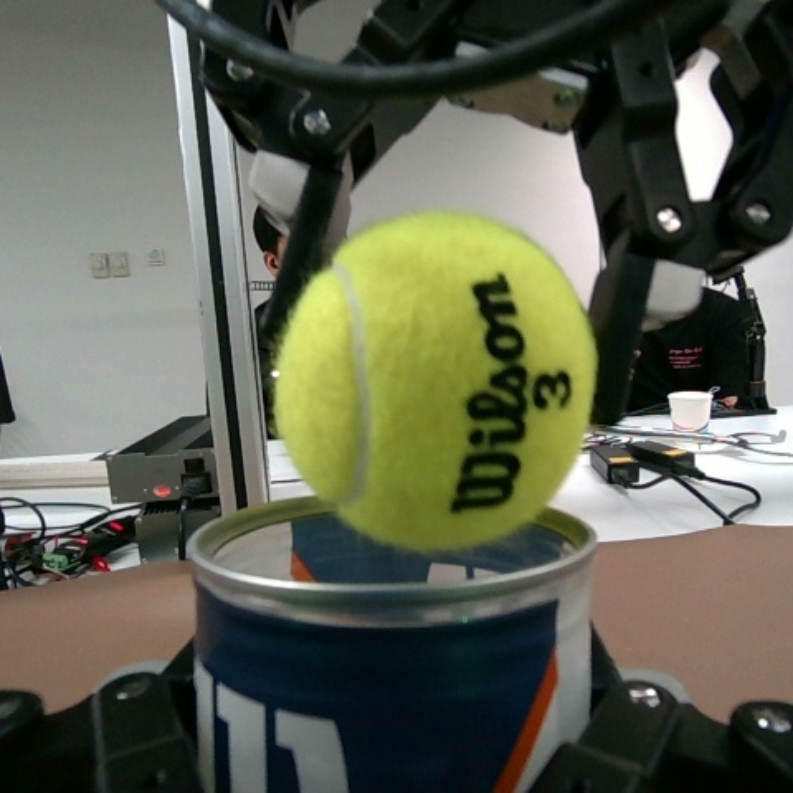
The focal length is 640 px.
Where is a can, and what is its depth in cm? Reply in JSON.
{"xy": [365, 668], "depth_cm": 8.6}
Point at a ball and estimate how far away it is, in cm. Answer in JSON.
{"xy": [435, 364], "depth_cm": 8.1}
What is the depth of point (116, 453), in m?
0.68
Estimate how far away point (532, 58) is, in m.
0.10
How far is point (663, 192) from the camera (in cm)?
15.2
